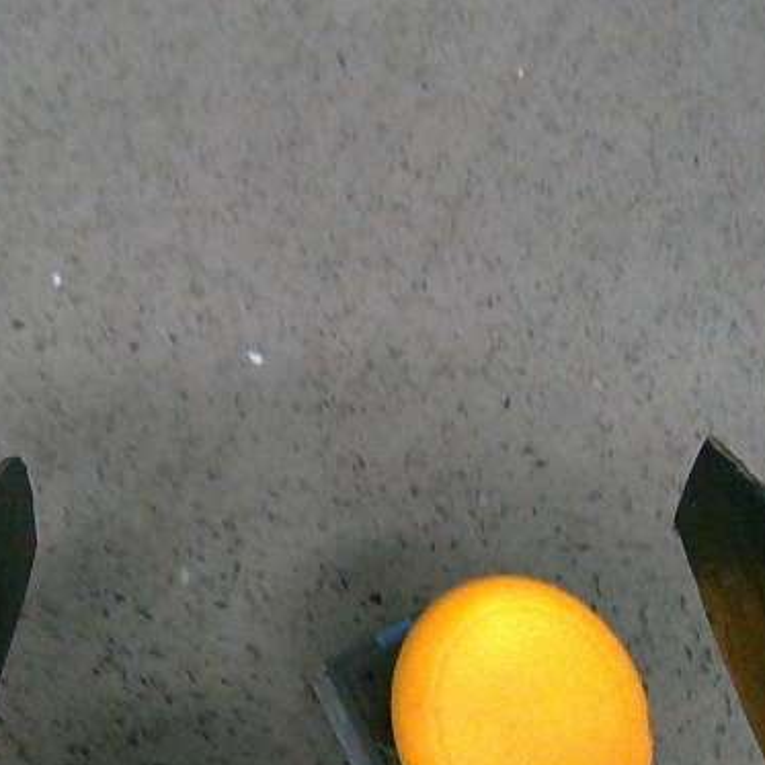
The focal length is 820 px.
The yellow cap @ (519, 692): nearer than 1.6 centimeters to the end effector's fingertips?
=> No
